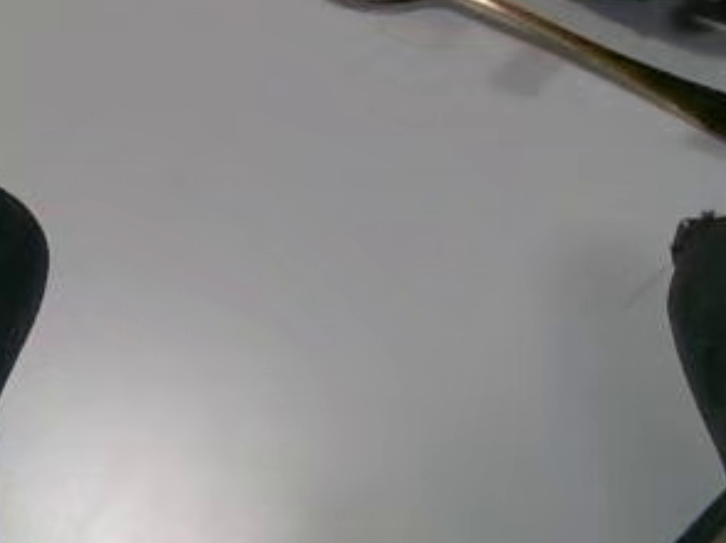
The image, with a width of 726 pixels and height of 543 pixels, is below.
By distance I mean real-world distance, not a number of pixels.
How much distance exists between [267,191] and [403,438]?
9.0cm

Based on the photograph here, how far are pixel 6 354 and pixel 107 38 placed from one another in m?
0.278

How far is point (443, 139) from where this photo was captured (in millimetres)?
288

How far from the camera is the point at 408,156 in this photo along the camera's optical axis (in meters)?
0.286

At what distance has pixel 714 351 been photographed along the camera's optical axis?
95 mm

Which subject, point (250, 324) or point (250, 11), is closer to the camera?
point (250, 324)

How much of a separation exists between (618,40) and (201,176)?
131 mm

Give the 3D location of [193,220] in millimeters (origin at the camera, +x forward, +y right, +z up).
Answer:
(283, -48, 14)

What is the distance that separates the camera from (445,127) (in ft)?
0.955

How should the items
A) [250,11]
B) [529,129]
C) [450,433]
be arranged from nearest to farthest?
[450,433]
[529,129]
[250,11]

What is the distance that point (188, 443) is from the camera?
0.778ft

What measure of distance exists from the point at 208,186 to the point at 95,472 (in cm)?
9.2

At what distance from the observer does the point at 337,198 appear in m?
0.280

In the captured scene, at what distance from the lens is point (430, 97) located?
0.984ft

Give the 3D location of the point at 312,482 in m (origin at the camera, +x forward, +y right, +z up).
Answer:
(0.226, -0.012, -0.046)

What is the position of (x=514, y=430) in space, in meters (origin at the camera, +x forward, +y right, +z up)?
(0.227, 0.032, -0.034)

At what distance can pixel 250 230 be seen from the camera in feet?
0.910

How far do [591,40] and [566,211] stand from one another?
0.214 feet

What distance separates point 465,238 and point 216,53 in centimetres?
12.1

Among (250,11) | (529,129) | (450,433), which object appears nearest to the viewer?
(450,433)

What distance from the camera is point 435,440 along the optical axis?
229 mm

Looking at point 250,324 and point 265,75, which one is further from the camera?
point 265,75

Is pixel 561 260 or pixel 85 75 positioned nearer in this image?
pixel 561 260
